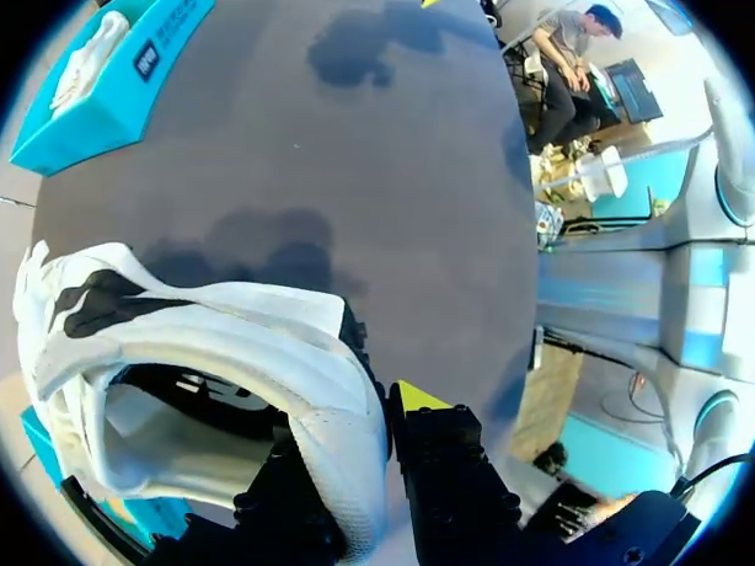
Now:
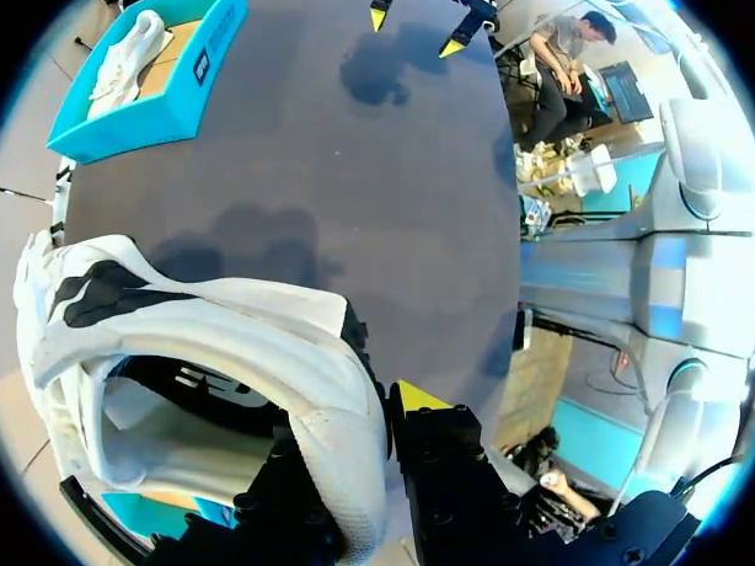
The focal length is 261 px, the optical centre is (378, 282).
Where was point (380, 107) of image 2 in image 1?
[361, 94]
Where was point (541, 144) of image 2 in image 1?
[549, 147]
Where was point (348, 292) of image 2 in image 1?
hidden
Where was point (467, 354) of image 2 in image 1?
[471, 397]
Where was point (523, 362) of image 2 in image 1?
[532, 379]
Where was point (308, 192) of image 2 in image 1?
[260, 199]
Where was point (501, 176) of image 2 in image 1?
[513, 174]
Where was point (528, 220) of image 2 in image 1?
[539, 228]
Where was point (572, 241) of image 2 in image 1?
[590, 252]
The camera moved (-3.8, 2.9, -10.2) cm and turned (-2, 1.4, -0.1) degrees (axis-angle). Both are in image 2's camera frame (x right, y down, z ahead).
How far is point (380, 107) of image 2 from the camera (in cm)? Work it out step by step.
In image 1: (361, 94)
Lens distortion: too large to triangulate
Depth ~ 39.1 cm
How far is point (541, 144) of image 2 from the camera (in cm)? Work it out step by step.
In image 1: (549, 147)
Lens distortion: too large to triangulate
Depth ~ 153.1 cm
